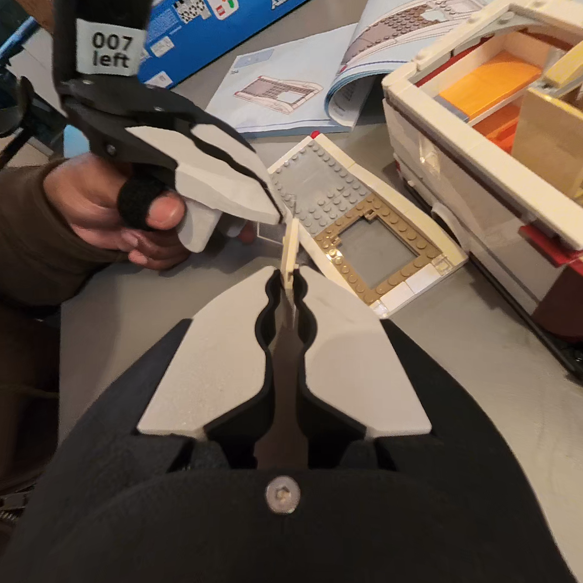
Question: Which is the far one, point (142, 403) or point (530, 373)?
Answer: point (530, 373)

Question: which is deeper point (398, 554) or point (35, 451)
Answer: point (35, 451)

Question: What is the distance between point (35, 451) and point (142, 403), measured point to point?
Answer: about 25.5 centimeters

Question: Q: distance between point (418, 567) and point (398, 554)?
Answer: about 0.3 centimeters

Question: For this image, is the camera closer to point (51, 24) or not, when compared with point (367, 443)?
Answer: no

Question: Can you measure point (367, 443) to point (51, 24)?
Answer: about 309.4 centimeters

